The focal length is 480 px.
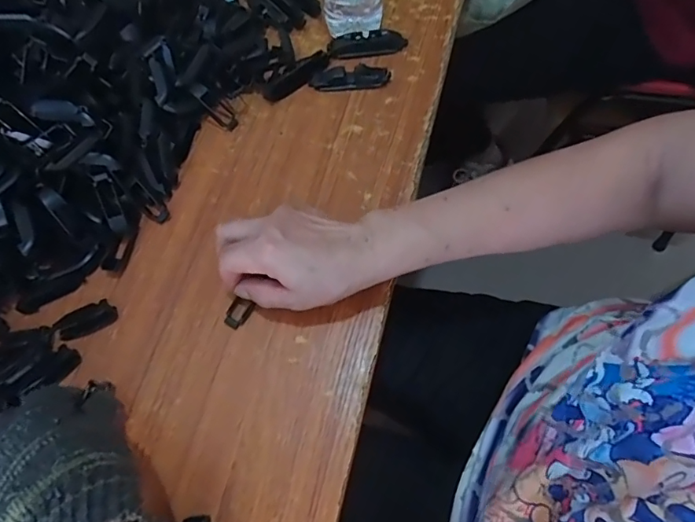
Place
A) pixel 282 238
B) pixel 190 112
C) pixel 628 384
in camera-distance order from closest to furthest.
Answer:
pixel 628 384
pixel 282 238
pixel 190 112

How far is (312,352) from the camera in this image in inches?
15.60

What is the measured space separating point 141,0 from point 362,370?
16.26 inches

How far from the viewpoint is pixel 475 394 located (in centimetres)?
48.3

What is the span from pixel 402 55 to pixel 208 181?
24.3 cm

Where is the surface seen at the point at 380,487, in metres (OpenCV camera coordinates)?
(0.032, 0.213, 0.453)

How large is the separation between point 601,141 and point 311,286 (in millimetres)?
232

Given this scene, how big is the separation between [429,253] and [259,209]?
17.4 centimetres

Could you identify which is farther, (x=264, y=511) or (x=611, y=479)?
(x=264, y=511)

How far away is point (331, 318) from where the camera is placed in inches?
16.03

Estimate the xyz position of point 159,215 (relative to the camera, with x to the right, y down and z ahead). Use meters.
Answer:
(-0.175, -0.042, 0.449)

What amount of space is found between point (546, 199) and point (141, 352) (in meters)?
0.34

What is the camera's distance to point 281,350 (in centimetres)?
39.9

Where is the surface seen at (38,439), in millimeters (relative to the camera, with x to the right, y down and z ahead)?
(-184, 106, 285)

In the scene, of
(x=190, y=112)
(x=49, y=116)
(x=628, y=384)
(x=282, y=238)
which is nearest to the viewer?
(x=628, y=384)

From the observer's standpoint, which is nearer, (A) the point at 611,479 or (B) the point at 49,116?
(A) the point at 611,479

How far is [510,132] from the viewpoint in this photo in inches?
38.10

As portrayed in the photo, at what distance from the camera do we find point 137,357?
0.40 meters

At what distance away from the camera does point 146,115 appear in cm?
44.8

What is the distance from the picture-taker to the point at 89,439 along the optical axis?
0.973 feet

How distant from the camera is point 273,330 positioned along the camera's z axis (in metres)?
0.40

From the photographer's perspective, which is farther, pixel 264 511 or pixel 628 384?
pixel 264 511

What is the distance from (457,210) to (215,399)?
242 millimetres
